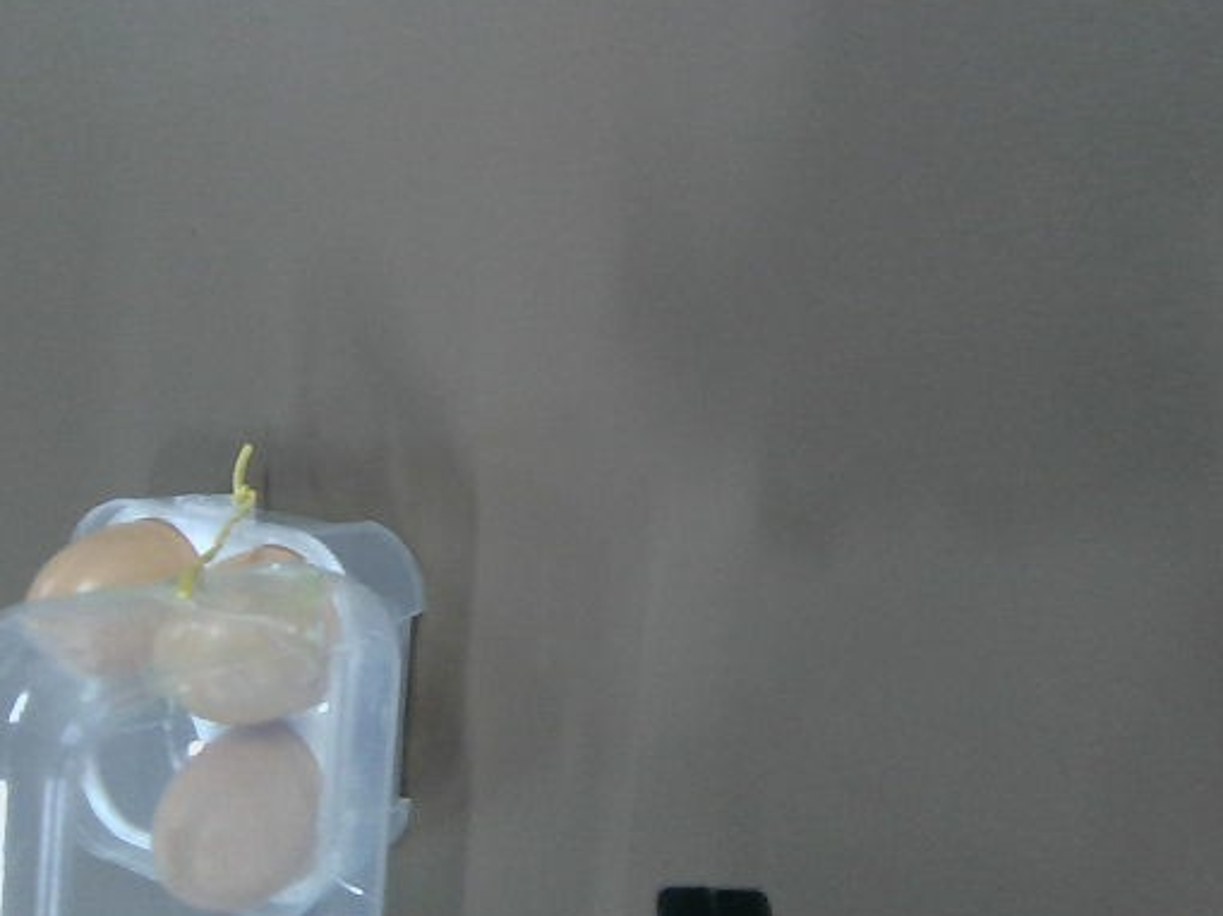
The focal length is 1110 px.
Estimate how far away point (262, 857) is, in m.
0.26
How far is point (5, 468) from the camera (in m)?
0.39
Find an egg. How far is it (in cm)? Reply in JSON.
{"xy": [233, 830], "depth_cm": 26.1}
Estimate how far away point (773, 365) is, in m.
0.27
